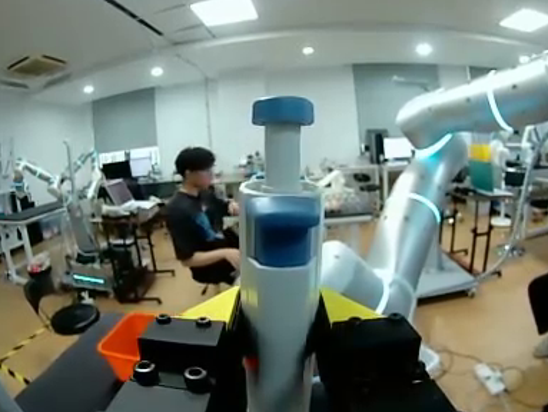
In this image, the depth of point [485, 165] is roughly 195 centimeters.
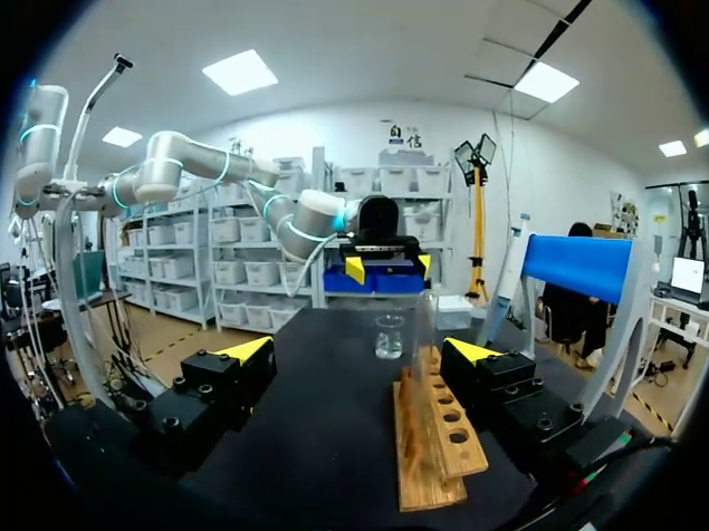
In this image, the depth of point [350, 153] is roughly 236 centimeters.
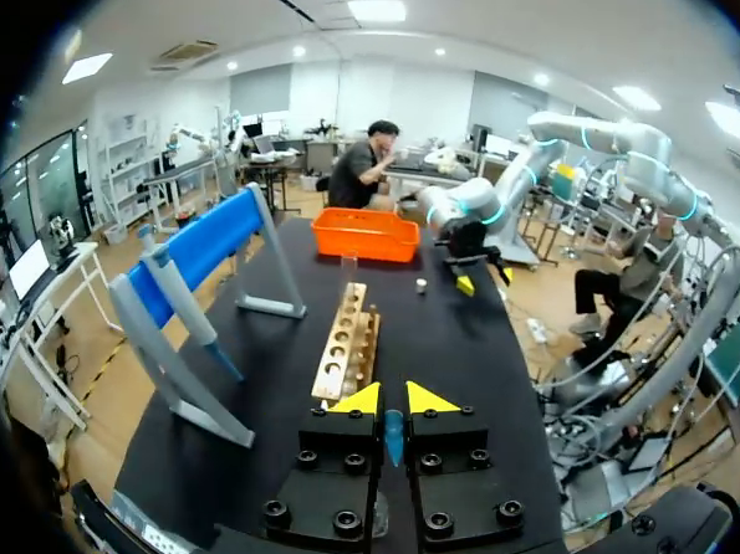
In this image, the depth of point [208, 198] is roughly 338 centimeters.
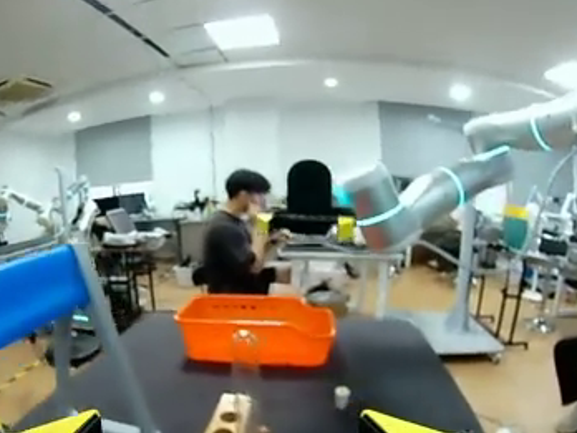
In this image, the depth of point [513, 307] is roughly 314 centimeters.
